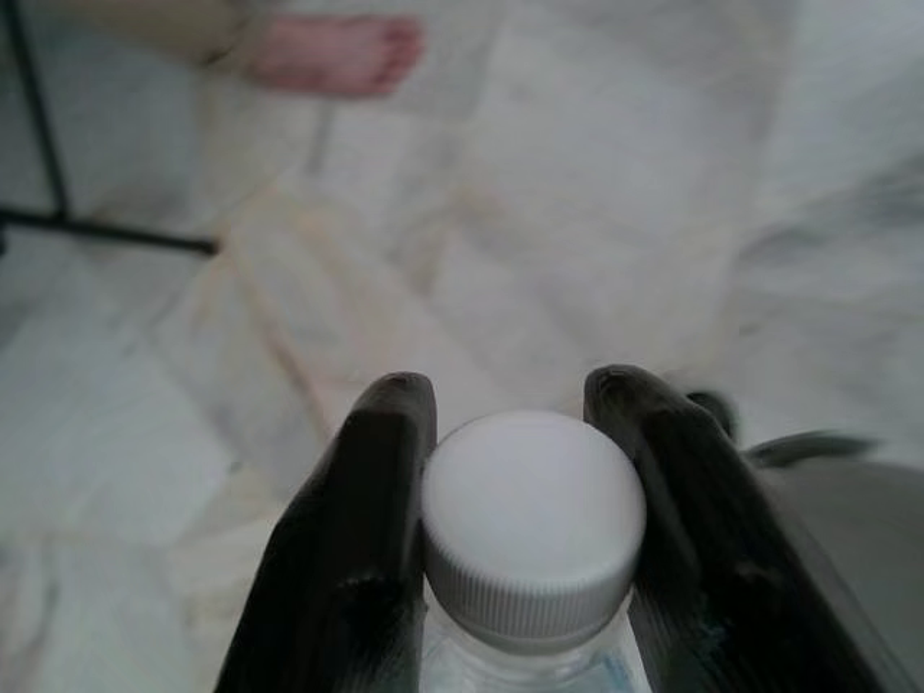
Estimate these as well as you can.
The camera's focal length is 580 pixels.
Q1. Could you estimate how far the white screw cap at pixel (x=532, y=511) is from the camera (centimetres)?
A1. 7 centimetres

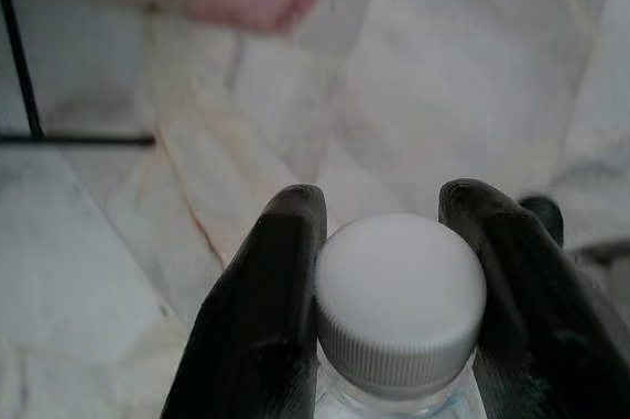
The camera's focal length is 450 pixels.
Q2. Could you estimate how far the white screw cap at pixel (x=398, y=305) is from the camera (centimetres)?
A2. 7 centimetres

